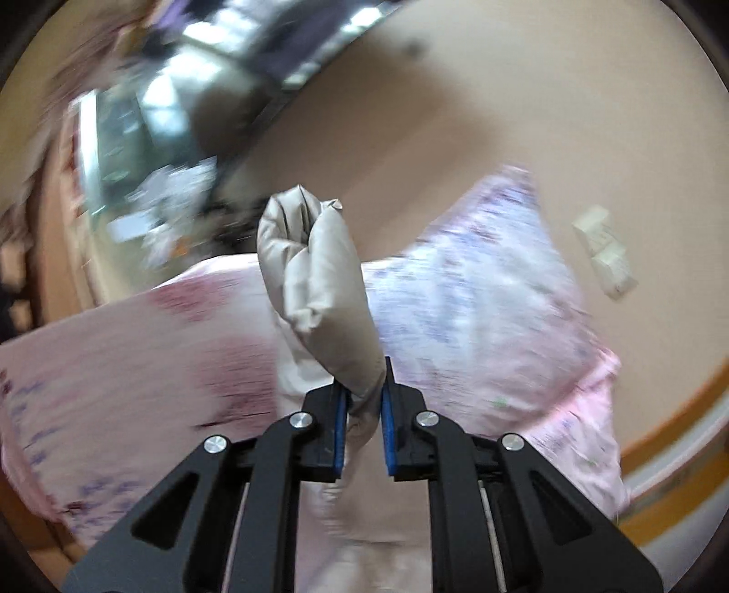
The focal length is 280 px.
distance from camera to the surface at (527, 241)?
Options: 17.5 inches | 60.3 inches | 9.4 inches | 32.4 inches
17.5 inches
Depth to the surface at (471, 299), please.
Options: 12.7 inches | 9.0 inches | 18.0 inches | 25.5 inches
18.0 inches
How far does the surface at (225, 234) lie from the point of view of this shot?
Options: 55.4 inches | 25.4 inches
25.4 inches
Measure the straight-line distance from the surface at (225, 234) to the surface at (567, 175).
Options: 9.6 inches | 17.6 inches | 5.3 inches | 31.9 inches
31.9 inches
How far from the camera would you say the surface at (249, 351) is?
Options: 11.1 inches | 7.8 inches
11.1 inches
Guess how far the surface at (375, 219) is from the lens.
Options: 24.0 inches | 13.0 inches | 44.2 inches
24.0 inches
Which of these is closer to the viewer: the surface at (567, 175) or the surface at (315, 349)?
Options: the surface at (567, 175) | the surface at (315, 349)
the surface at (315, 349)
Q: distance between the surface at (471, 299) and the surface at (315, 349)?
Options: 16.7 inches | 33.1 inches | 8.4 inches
16.7 inches
